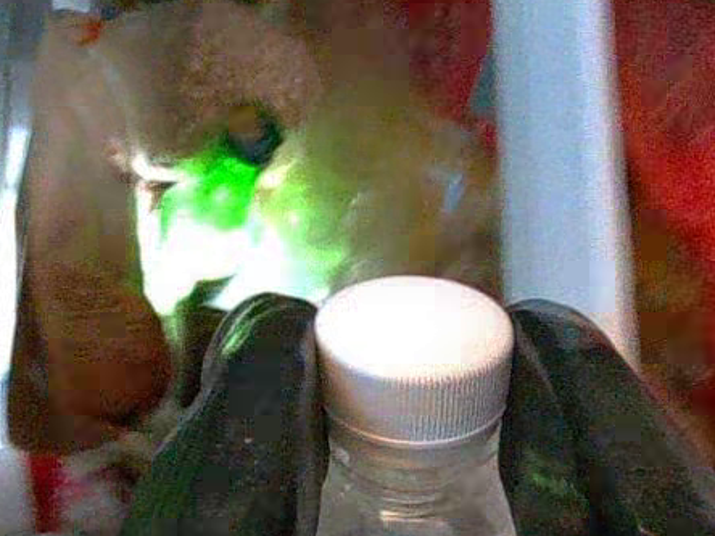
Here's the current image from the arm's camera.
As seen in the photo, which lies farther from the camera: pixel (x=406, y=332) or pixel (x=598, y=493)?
pixel (x=406, y=332)
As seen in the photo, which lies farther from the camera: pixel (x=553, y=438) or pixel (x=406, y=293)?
pixel (x=406, y=293)
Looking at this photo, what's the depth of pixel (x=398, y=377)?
about 7.9 cm
